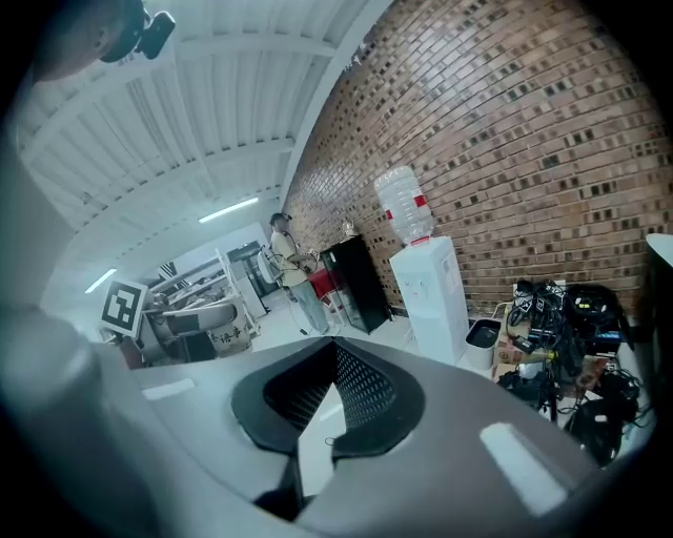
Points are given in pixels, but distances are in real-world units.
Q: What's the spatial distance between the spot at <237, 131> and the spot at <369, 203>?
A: It comes to 193.5 cm.
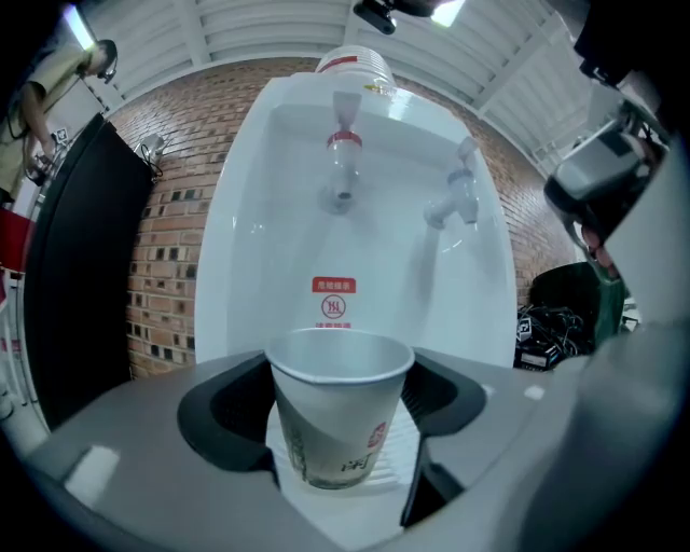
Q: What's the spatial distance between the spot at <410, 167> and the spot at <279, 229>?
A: It comes to 15.5 cm.
